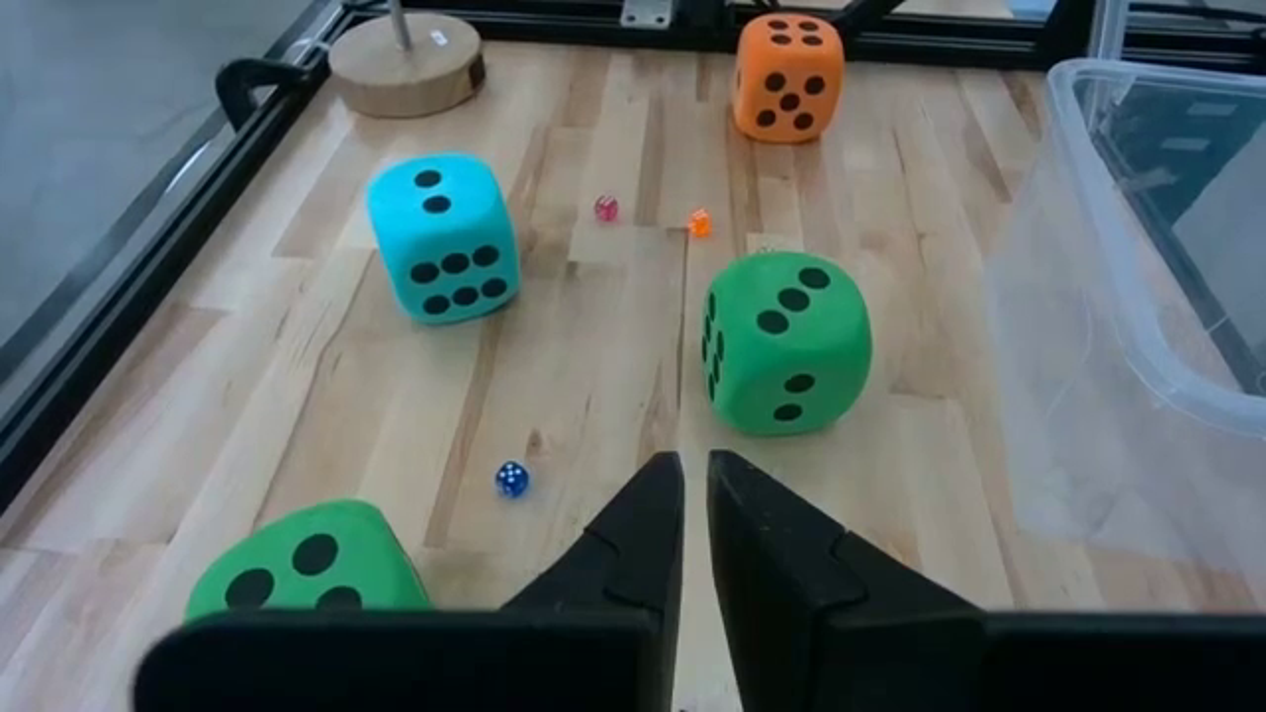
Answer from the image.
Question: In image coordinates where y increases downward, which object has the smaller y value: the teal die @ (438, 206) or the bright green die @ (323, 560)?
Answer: the teal die

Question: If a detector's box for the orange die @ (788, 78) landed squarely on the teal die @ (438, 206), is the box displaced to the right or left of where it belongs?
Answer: left

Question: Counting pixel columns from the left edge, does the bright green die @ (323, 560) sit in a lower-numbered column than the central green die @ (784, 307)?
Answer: yes

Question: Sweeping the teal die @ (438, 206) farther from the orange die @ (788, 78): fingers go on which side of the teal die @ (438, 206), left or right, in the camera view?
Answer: right

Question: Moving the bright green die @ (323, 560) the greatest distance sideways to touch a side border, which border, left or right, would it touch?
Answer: right

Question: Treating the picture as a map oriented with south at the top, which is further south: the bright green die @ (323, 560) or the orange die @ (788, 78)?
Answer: the orange die

